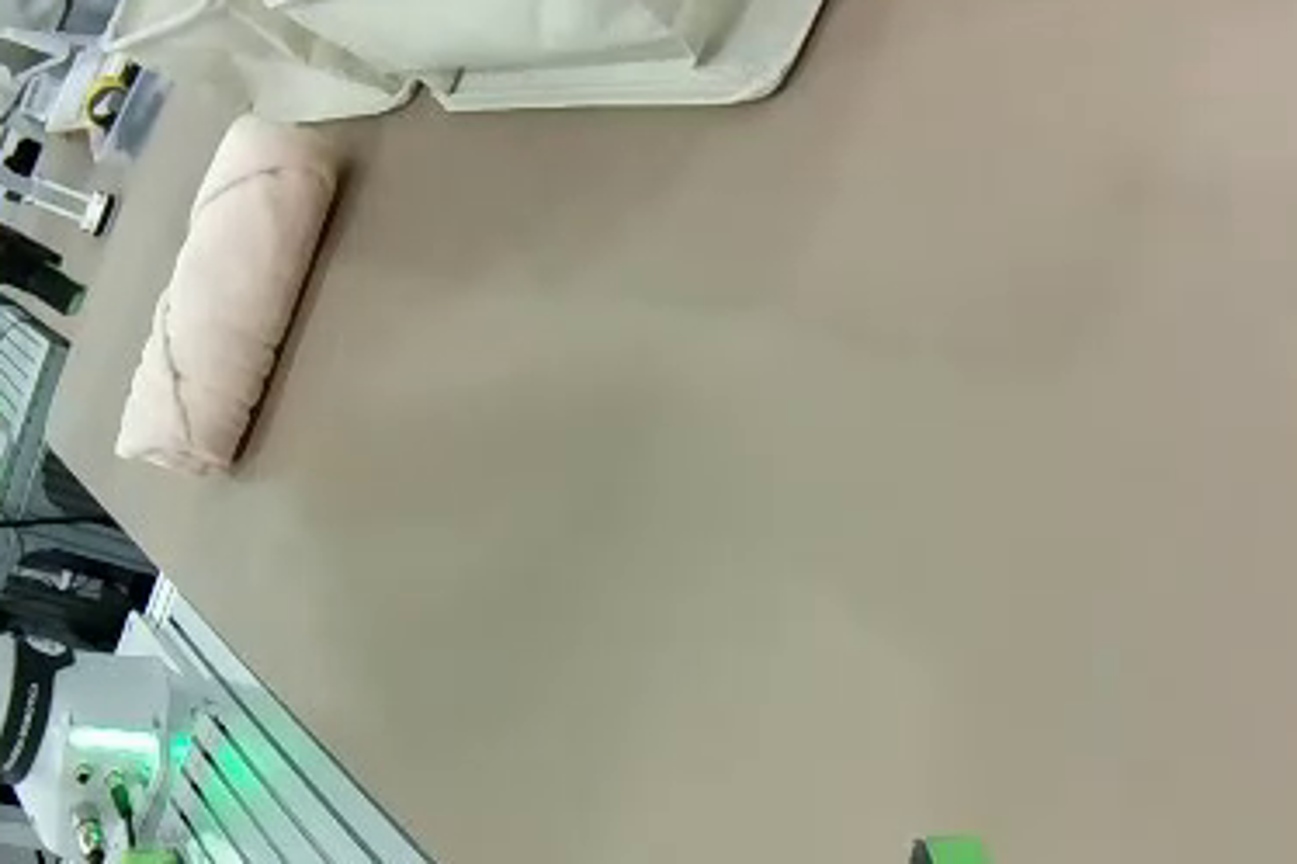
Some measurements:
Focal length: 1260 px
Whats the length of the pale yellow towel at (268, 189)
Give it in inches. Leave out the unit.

8.2

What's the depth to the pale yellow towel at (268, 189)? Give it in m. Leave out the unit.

0.686

